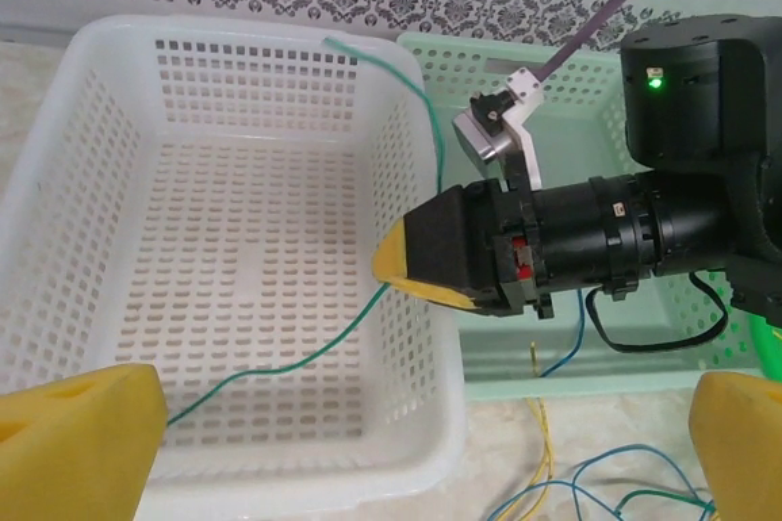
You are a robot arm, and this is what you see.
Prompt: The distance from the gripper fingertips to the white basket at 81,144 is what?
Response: 38.0 centimeters

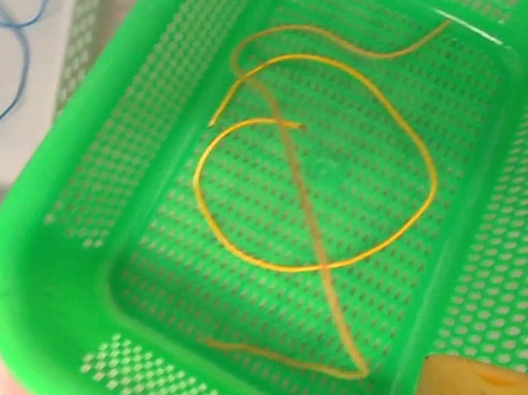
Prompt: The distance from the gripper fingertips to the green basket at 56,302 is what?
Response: 17.6 centimeters

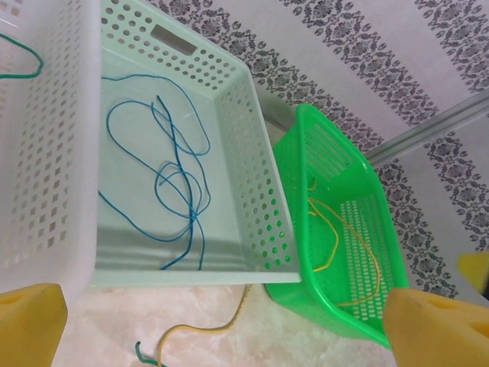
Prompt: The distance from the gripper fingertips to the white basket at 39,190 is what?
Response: 19.4 centimeters

